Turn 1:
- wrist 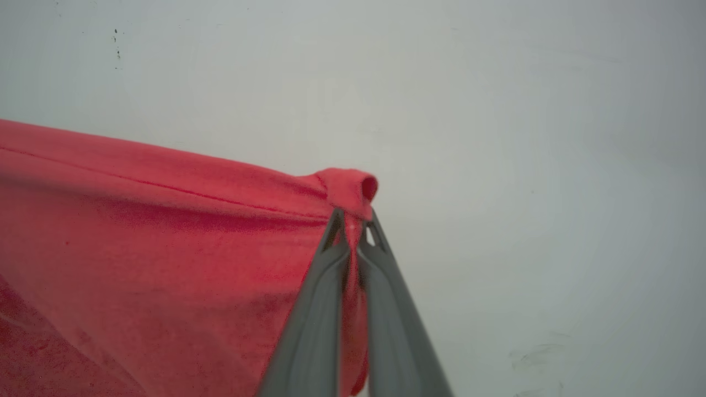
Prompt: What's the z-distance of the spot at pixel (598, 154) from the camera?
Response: 35.5 cm

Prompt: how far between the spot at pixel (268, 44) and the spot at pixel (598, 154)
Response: 47.4 cm

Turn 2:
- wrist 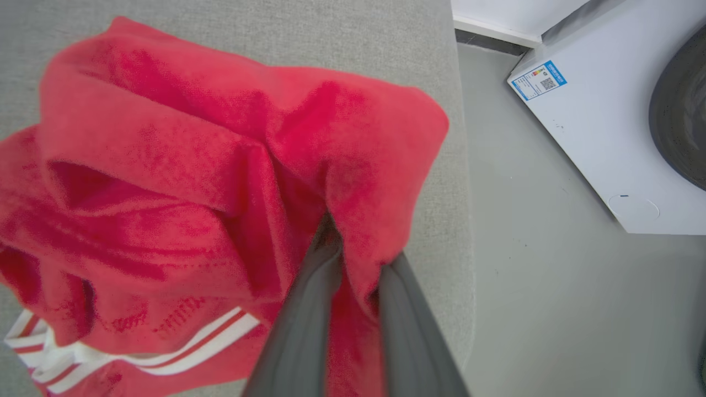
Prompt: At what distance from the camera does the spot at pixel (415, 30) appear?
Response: 21.7 cm

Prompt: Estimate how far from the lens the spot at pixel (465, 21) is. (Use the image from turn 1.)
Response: 35.2 cm

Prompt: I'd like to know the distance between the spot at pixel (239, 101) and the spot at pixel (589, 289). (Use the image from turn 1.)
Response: 56.8 cm

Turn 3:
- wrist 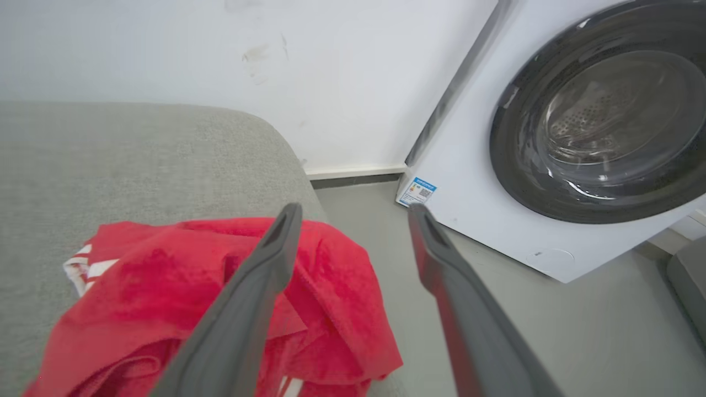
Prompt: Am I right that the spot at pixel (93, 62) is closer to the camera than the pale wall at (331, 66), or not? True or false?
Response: True

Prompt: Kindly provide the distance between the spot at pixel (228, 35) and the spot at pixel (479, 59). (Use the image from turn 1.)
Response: 34.3 cm

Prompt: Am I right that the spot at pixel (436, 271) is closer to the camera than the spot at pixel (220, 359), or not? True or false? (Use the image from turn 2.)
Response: False

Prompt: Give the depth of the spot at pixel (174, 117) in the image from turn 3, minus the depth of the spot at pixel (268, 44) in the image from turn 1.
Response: -5.6 cm

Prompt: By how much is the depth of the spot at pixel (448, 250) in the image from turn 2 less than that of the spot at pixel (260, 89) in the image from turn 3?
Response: 30.1 cm

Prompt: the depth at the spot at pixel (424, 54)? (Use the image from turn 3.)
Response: 59.8 cm

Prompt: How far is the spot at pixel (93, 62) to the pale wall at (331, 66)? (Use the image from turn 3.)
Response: 37.7 cm

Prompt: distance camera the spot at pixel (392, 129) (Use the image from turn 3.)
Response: 73.6 cm

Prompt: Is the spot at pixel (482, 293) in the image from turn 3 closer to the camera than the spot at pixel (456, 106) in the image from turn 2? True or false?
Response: True

